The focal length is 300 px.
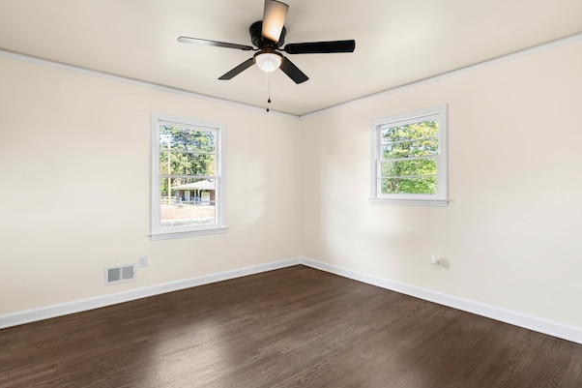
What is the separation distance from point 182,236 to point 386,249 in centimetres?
280

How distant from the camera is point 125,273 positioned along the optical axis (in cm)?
360

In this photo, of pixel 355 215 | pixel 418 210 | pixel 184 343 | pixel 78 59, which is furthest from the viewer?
pixel 355 215

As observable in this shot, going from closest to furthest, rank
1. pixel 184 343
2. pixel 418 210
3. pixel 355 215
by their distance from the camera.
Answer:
pixel 184 343 → pixel 418 210 → pixel 355 215

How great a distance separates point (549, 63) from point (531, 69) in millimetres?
136

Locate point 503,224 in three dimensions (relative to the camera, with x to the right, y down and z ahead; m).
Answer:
(2.18, 0.32, 3.06)

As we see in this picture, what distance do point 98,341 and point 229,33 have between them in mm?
2957

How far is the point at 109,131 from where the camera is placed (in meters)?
3.49

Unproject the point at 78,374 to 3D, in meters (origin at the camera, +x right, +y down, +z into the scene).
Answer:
(-1.54, 1.31, 2.17)

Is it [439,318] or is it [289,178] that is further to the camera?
[289,178]

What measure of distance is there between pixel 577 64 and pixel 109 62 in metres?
4.52

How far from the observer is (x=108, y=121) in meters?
3.48

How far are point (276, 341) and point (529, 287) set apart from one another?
2.49 meters

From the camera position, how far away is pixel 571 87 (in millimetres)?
2653

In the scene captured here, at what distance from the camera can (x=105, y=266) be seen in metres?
3.47

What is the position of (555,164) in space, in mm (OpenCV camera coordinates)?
(2444, -278, 2742)

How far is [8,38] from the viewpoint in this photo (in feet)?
8.72

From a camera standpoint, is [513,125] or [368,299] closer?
[513,125]

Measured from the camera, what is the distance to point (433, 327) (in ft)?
9.55

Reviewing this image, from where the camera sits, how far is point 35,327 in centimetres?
290

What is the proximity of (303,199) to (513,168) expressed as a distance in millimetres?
3186

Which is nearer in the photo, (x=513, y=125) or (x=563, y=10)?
(x=563, y=10)

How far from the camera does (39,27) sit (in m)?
2.50
